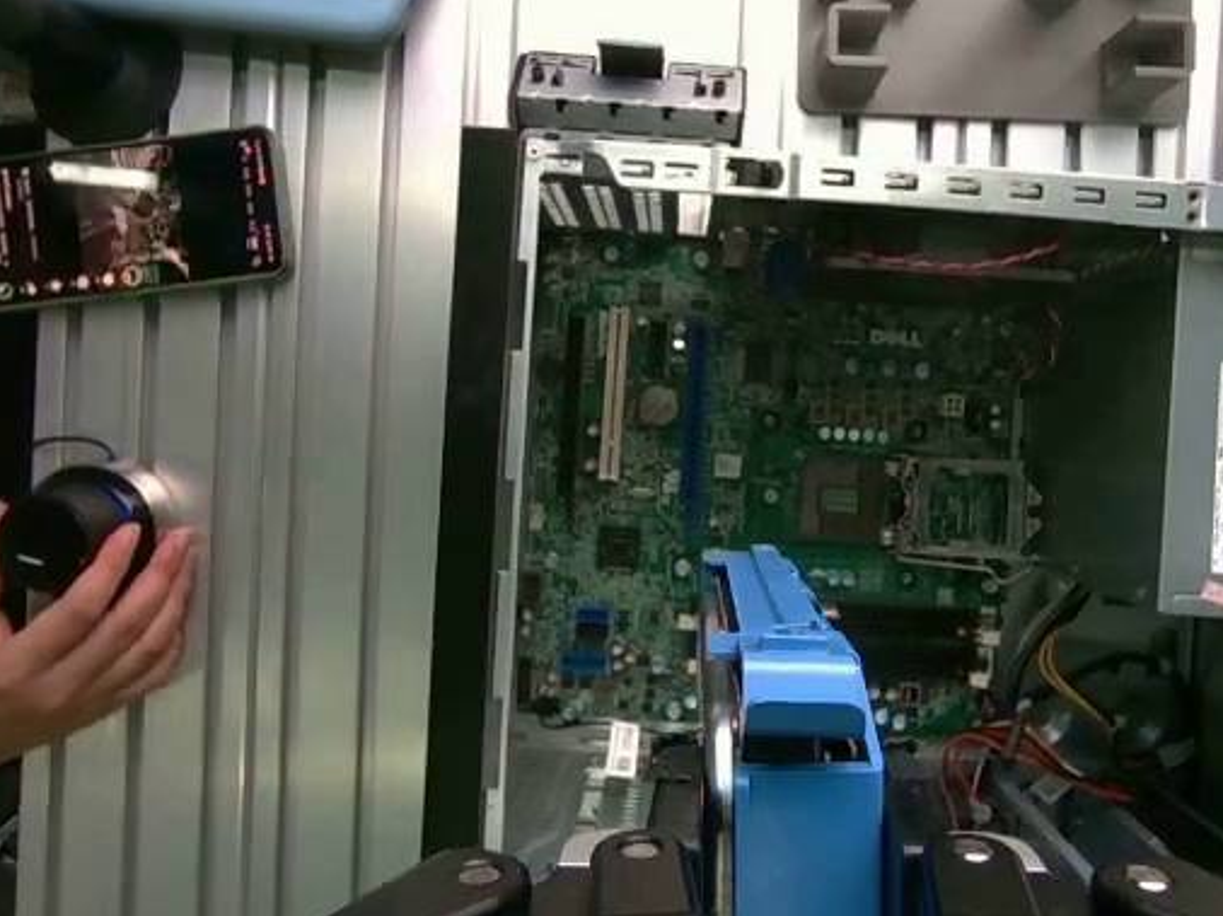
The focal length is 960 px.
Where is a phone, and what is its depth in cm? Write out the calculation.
Location: (126, 218)
Edges: (113, 146), (131, 292)
Span in pixels = sqrt((131 - 113)**2 + (292 - 146)**2) = 147 px
True span ~ 7.5 cm
Distance = focal length * true span / span in pixels = 960 * 7.5 / 147 = 49.0 cm
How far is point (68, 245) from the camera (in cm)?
48.0
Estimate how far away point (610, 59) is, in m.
0.364
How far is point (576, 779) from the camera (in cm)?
44.8
